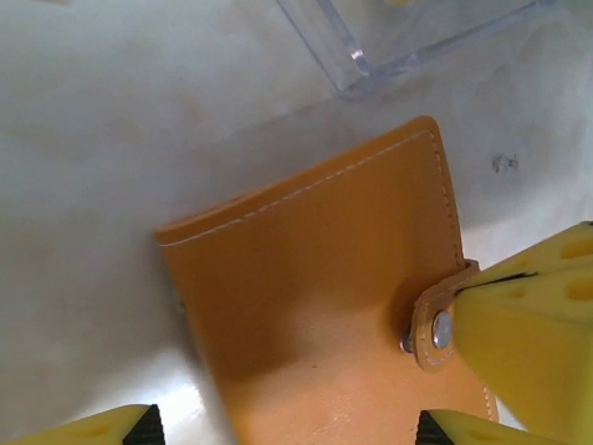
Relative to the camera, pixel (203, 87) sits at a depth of 108 mm.
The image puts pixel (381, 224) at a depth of 119 mm.
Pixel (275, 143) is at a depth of 119 mm.
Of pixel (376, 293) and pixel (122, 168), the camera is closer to pixel (122, 168).
